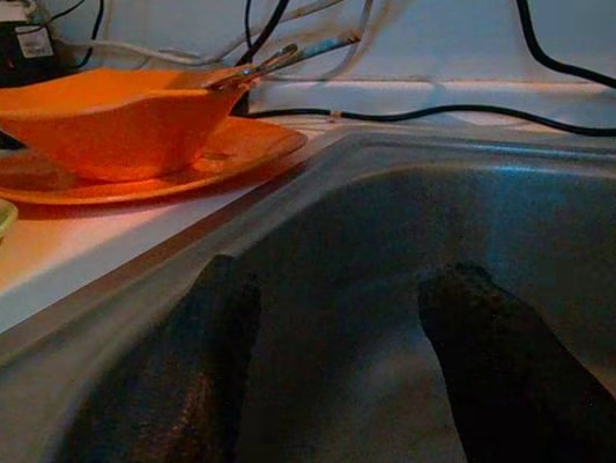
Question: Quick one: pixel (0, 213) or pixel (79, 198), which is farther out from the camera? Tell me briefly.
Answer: Of pixel (79, 198) and pixel (0, 213), the one sitting further away is pixel (79, 198).

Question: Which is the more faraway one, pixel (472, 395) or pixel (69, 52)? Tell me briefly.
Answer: Of pixel (472, 395) and pixel (69, 52), the one farther from the camera is pixel (69, 52).

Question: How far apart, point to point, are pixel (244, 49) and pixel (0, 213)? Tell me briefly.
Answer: Pixel (0, 213) lies at a distance from pixel (244, 49) of about 12.3 in.

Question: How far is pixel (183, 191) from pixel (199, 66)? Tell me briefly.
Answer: The distance of pixel (183, 191) from pixel (199, 66) is about 10.6 in.

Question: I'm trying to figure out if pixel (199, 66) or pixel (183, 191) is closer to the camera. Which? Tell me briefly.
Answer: Between pixel (199, 66) and pixel (183, 191), the one that comes first in depth is pixel (183, 191).

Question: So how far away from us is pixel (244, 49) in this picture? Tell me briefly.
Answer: Along the camera's viewing axis, pixel (244, 49) is 18.2 in out.

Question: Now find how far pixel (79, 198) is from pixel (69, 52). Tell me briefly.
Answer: The direct distance between pixel (69, 52) and pixel (79, 198) works out to 16.8 in.

